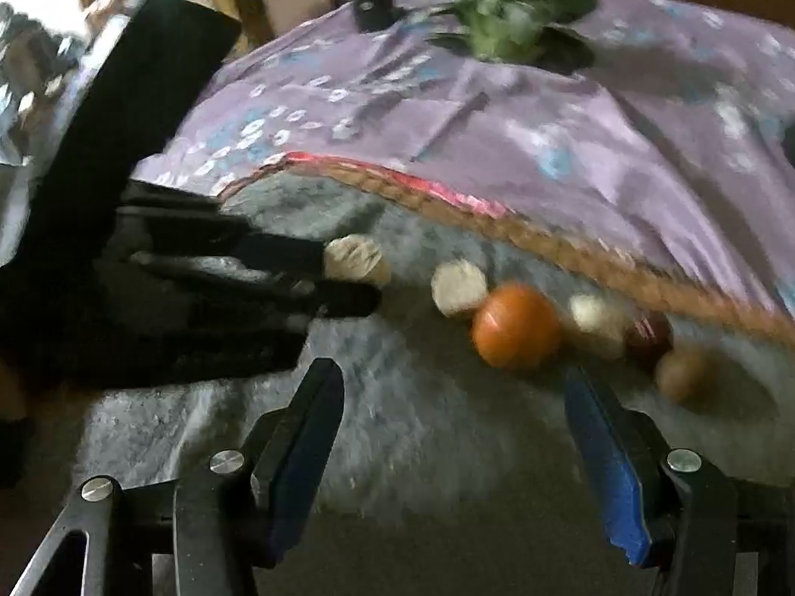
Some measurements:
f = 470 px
- the brown round fruit located at (516, 326) width: 3.4 cm
